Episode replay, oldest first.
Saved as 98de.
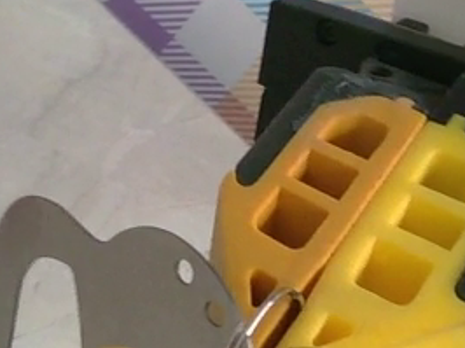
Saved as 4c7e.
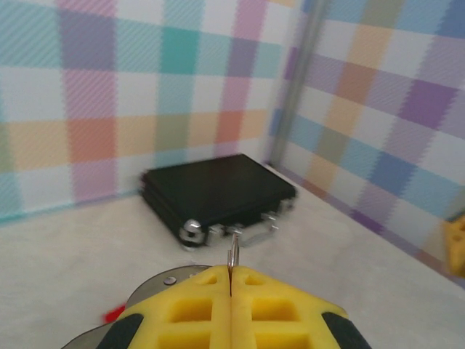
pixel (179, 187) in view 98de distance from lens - 59.2 centimeters
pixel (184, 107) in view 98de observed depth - 67.3 centimeters
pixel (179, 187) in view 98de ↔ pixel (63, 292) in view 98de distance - 16.8 centimeters
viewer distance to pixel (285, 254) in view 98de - 11.6 centimeters
